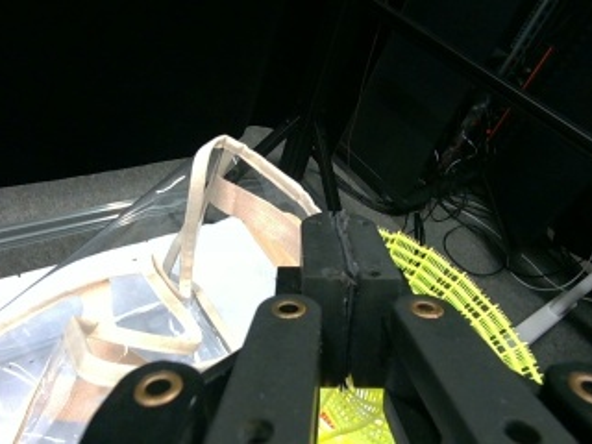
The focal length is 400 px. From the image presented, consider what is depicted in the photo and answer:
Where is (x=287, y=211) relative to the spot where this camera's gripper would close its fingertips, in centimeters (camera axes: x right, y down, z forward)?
(-1.7, -1.4, 20.8)

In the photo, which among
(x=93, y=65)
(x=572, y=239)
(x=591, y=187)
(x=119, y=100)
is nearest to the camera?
(x=93, y=65)

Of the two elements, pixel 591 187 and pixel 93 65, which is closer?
pixel 93 65

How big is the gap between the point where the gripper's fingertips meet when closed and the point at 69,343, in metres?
0.208

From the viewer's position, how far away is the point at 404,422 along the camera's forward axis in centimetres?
7.1

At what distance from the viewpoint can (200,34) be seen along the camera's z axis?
1.167m

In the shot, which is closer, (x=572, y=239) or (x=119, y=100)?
(x=119, y=100)

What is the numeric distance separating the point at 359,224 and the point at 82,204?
1.334 m

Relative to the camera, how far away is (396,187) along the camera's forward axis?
64.43 inches

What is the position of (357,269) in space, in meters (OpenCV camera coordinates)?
(0.013, 0.010, 0.085)

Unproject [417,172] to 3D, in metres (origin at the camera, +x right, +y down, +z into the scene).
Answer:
(0.466, -0.188, 1.538)

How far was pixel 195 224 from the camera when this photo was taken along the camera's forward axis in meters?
0.317

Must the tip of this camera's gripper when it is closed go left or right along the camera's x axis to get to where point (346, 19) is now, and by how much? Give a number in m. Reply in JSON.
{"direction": "right", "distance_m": 0.137}

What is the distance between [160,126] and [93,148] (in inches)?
8.37

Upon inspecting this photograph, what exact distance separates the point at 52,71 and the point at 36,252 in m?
0.517

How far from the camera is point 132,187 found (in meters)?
1.350

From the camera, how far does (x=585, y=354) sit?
4.531 feet

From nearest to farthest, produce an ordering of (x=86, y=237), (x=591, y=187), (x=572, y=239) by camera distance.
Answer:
1. (x=86, y=237)
2. (x=591, y=187)
3. (x=572, y=239)

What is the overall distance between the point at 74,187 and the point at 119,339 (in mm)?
1147

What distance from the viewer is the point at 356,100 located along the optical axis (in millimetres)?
1422

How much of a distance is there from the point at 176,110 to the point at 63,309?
1.083 metres

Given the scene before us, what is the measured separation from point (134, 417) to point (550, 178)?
66.66 inches

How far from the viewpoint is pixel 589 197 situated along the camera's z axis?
1480 millimetres

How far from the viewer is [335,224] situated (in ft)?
0.385

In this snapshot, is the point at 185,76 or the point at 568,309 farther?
the point at 568,309

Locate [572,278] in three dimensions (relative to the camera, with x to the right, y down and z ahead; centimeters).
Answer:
(112.4, 23.0, 160.7)

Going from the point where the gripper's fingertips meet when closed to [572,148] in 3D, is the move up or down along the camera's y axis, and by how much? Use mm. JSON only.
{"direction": "up", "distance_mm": 157}
